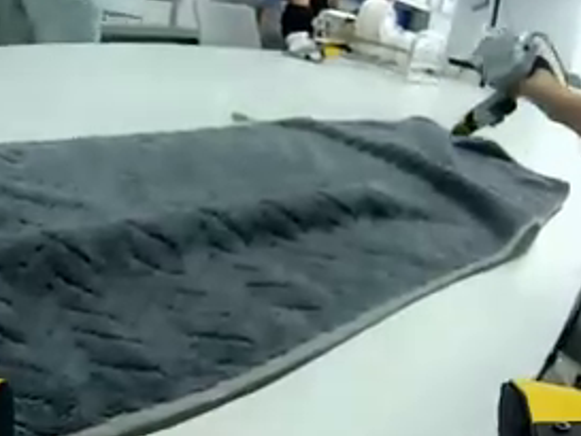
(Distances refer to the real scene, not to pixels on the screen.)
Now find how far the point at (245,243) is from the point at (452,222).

Approximately 198 mm

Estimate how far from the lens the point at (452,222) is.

Approximately 379 mm

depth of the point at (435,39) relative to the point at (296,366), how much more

Approximately 1217 mm

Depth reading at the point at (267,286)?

Approximately 248 mm

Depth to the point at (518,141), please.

Approximately 848 mm

